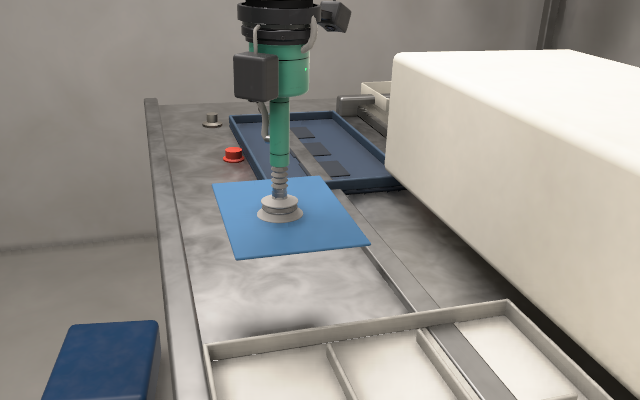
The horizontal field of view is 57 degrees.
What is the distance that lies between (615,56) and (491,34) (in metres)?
0.526

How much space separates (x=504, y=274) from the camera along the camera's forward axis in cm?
60.9

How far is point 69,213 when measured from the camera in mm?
2426

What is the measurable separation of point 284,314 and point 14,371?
4.918 feet

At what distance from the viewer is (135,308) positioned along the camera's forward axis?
207.0cm

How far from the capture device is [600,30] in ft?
8.038

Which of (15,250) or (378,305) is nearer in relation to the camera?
(378,305)

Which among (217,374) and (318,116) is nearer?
(217,374)

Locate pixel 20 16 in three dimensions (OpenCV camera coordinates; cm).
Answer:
(-106.1, -65.0, 209.9)

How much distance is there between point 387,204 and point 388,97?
48.7 cm

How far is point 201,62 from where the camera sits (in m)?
2.339

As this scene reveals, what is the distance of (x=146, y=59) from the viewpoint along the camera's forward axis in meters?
2.276

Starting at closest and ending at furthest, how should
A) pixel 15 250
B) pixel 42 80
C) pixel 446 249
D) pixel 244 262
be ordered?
pixel 244 262
pixel 446 249
pixel 42 80
pixel 15 250

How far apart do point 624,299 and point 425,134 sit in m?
0.353

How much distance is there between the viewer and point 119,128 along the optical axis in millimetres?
2349

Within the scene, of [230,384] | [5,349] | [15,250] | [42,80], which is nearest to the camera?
[230,384]

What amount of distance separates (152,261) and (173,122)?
129.5cm

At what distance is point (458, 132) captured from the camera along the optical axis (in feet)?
2.209

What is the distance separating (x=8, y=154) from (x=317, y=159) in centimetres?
174.1

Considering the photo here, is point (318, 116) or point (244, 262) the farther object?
point (318, 116)

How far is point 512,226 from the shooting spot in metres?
0.588

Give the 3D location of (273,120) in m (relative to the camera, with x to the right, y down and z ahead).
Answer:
(-0.041, -0.070, 0.524)

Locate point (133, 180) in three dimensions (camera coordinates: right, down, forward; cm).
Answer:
(-77.1, -8.1, 244.8)
